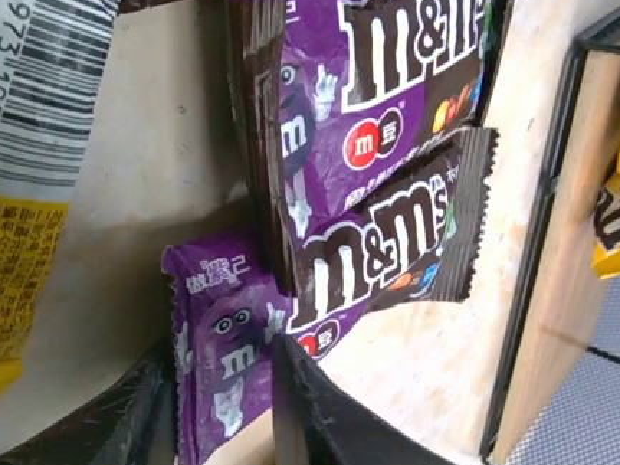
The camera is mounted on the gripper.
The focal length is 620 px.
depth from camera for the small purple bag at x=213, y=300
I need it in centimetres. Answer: 12.2
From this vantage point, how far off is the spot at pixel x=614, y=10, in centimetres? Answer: 32.0
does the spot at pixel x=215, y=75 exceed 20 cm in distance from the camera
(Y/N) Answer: N
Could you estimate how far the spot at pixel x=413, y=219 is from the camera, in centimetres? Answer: 17.4
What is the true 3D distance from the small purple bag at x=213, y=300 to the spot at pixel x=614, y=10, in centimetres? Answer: 28.4
